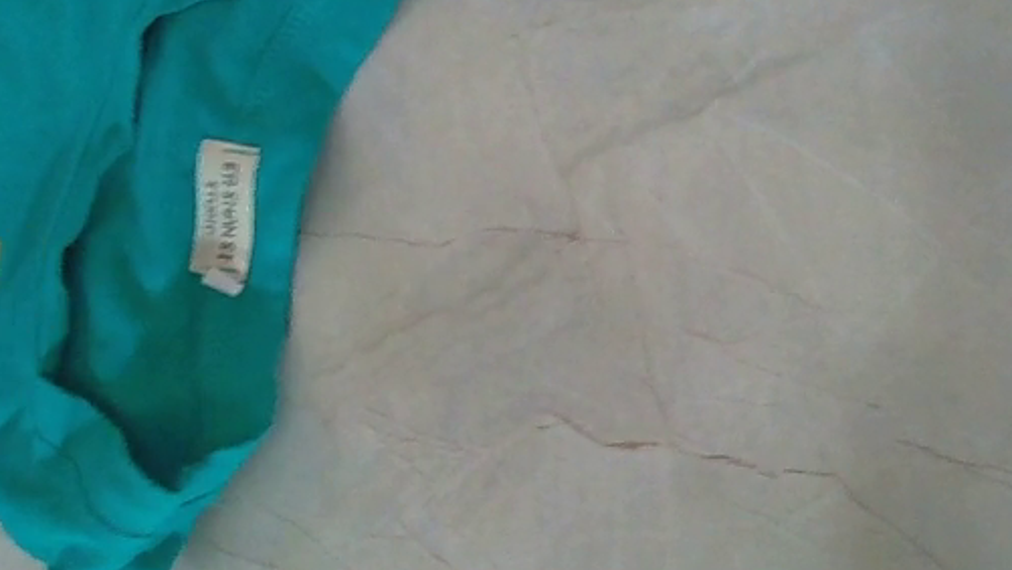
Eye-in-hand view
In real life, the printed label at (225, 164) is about 0.041 meters long.
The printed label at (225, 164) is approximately 0.016 meters in width.
